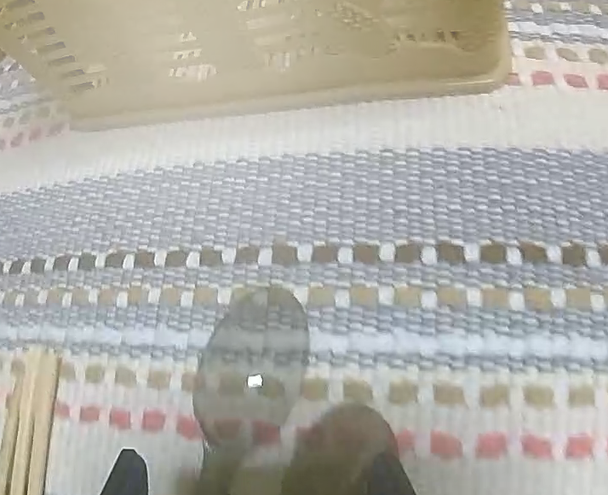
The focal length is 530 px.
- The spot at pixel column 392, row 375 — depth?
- 5.6 inches
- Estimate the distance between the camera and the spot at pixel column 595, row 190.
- 5.9 inches
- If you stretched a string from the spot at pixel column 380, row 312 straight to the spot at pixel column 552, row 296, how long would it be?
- 2.1 inches
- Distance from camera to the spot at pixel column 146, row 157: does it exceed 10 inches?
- no
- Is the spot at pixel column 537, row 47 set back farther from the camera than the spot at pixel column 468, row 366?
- yes
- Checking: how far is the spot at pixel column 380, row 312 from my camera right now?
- 6.0 inches
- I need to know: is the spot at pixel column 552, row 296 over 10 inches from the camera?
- no
